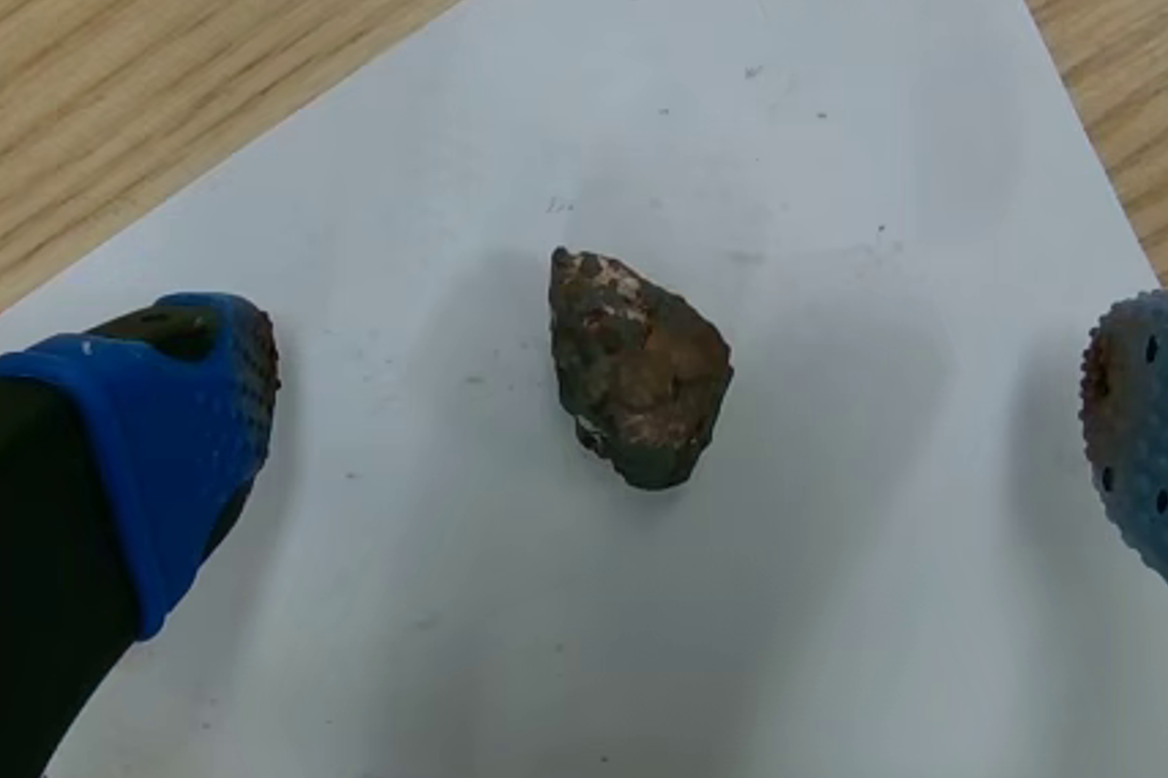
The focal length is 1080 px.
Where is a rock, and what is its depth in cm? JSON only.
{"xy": [645, 367], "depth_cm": 11.3}
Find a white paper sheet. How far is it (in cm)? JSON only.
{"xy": [844, 708], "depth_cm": 14.3}
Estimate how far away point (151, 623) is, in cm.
9.6
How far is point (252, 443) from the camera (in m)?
0.11
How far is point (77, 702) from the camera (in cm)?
8.7
